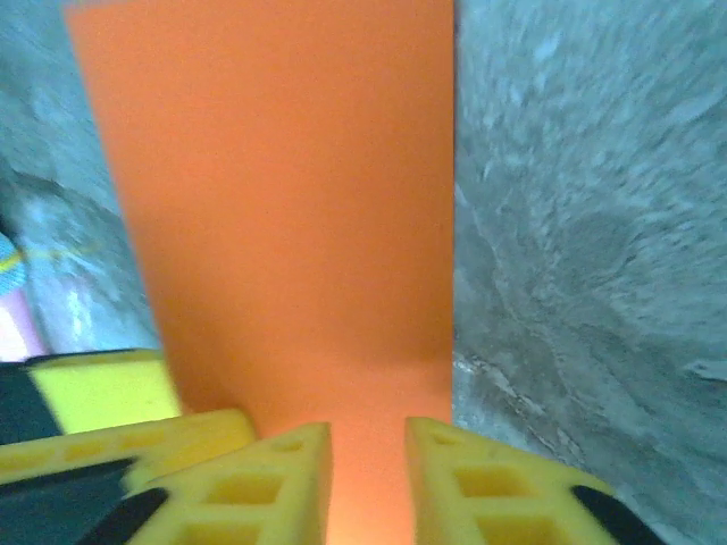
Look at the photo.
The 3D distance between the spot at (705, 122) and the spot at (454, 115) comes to 1.5 inches.
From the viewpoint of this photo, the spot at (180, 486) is 2.6 inches away.
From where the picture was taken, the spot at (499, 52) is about 2.9 inches away.
